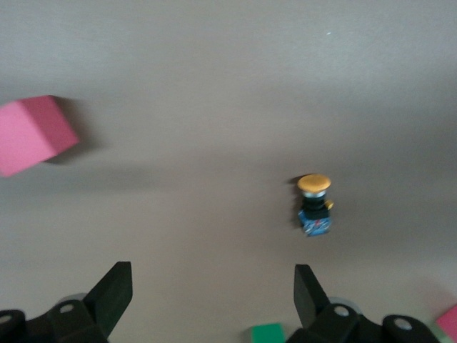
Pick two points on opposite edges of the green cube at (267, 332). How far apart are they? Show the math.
Real size: about 5.3 cm
Endpoints: (251, 332), (283, 332)
Size in the image = 283 - 251 = 32 px
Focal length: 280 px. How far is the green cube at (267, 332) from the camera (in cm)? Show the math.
Depth = focal length * real size / size in the image = 280 * 5.3 / 32 = 46.4 cm
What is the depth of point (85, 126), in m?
0.33
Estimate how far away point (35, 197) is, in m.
0.35
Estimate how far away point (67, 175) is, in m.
0.34
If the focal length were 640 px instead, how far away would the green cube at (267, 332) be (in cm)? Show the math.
Depth = focal length * real size / size in the image = 640 * 5.3 / 32 = 106.0 cm
